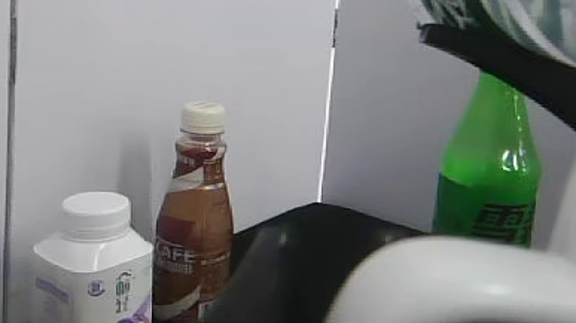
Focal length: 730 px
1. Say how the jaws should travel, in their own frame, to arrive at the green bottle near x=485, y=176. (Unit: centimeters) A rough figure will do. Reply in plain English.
Measured from the fingertips in the gripper's frame, the green bottle near x=485, y=176 lies 10cm right, 14cm down and 30cm forward.
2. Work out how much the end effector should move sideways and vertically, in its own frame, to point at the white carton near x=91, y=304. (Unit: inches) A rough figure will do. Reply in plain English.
To line the gripper up with the white carton near x=91, y=304 in its own frame, it should move 5in left and 7in down.
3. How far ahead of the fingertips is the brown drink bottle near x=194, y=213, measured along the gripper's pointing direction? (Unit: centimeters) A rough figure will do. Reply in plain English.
The forward offset of the brown drink bottle near x=194, y=213 from the gripper's fingertips along the gripper's pointing direction is 36cm.
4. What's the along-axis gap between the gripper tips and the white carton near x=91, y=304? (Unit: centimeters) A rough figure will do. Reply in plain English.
The forward offset of the white carton near x=91, y=304 from the gripper's fingertips along the gripper's pointing direction is 24cm.
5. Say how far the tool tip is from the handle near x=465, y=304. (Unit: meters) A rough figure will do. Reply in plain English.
Measured at the fingertips, my distance to the handle near x=465, y=304 is 0.05m.
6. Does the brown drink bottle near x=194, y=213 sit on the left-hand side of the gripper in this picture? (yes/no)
yes
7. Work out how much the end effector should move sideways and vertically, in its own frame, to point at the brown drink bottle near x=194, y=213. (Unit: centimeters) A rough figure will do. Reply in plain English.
The sideways and vertical offset from the gripper's axis to the brown drink bottle near x=194, y=213 is 9cm left and 20cm down.
